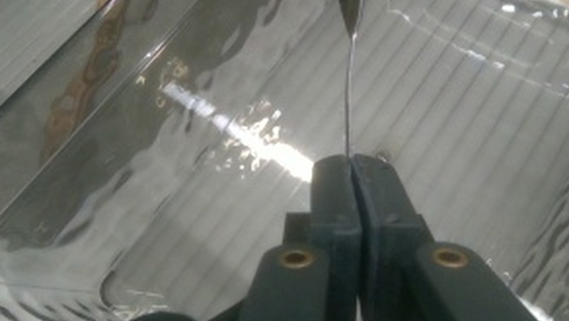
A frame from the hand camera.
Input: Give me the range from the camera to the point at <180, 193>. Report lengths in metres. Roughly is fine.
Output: around 0.21 metres
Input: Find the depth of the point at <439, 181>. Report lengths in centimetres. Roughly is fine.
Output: around 19 centimetres
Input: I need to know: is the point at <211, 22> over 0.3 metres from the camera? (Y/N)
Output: N
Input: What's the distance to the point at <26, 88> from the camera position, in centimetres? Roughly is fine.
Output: around 15 centimetres
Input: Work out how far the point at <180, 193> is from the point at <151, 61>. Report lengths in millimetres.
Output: around 78 millimetres
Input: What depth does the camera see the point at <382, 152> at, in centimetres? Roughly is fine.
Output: around 20 centimetres
